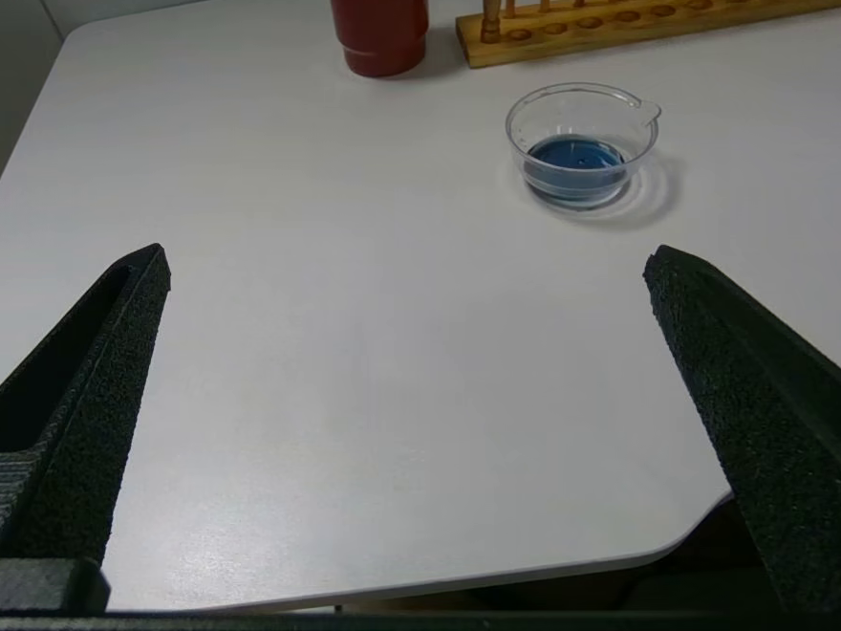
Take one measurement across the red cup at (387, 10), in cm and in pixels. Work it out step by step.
True span ≈ 7.5 cm
Opposite edges: (332, 10), (427, 10)
Apparent span = 427 - 332 = 95 px
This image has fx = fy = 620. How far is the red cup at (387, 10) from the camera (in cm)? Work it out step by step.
Distance = focal length · true span / apparent span = 620 · 7.5 / 95 = 48.9 cm
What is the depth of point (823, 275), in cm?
32.2
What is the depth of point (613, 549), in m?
0.254
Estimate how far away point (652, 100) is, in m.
0.433
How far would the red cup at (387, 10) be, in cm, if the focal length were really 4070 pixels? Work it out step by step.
Distance = focal length · true span / apparent span = 4070 · 7.5 / 95 = 321.3 cm
